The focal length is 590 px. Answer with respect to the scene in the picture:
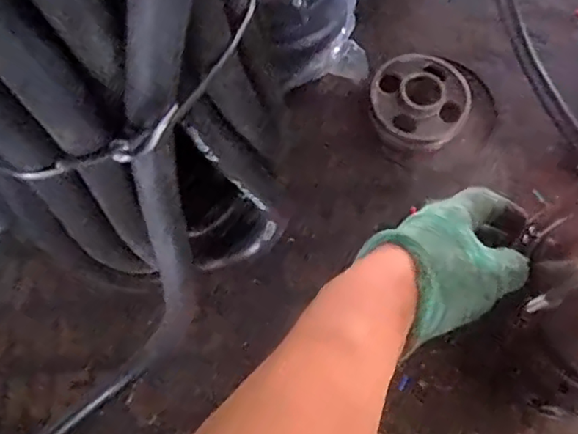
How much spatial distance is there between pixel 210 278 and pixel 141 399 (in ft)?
0.352

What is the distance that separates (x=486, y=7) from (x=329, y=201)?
253 millimetres

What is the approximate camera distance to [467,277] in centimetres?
31.4

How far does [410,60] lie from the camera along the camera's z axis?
0.536 metres

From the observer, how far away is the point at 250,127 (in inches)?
20.44

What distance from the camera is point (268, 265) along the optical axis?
489mm

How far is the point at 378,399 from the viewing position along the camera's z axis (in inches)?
9.30

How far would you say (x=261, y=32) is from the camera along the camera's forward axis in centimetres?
51.7

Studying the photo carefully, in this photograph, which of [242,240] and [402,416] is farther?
[242,240]

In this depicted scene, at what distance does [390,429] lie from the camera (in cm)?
44.2

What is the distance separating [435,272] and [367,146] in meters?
0.243

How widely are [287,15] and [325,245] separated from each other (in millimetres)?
205

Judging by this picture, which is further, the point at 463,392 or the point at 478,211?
the point at 463,392

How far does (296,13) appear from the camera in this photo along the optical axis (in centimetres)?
51.8

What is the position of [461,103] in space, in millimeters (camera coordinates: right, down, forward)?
(153, -102, 523)

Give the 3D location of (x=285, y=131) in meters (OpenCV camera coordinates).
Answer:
(-0.003, -0.077, 0.527)

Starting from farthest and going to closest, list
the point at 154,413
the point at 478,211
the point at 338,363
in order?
the point at 154,413 → the point at 478,211 → the point at 338,363

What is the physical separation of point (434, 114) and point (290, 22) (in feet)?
0.495

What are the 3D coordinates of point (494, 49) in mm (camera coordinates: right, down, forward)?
(199, -163, 571)

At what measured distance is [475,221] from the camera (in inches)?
14.27

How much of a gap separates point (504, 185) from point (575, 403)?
205mm

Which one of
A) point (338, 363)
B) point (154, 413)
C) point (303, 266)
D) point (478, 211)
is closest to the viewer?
point (338, 363)

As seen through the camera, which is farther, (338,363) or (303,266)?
(303,266)
